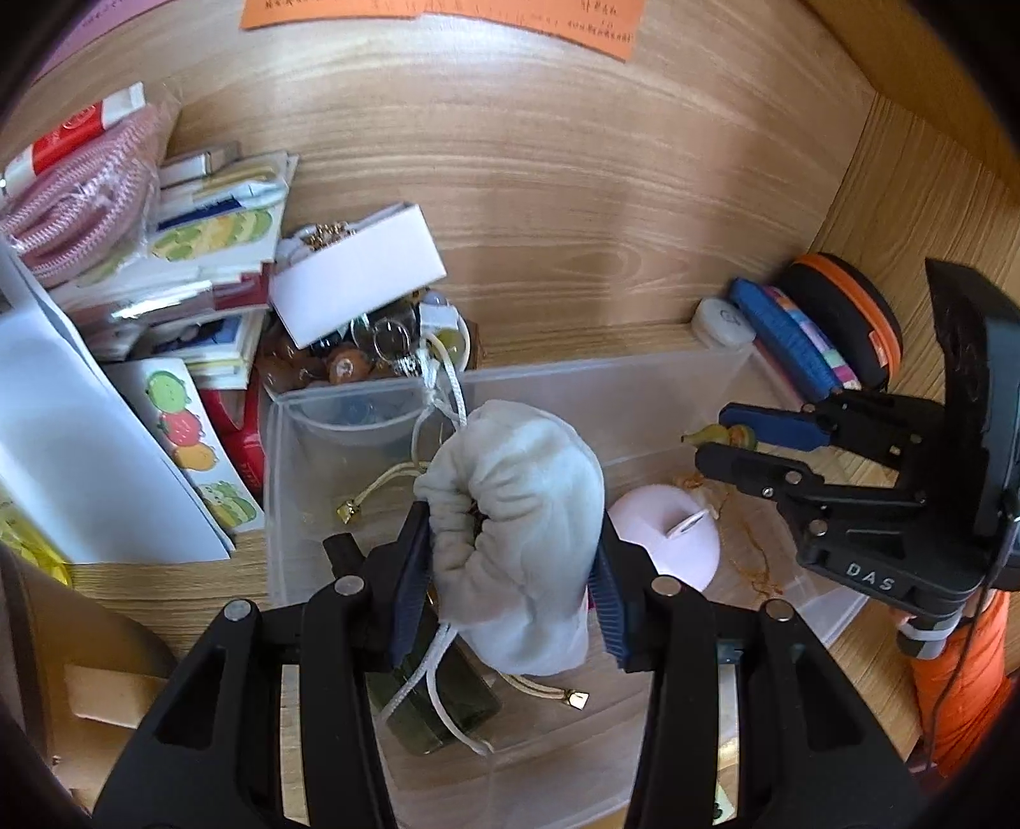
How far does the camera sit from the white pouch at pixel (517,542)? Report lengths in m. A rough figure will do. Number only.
0.09
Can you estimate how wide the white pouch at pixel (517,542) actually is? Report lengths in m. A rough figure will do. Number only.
0.04
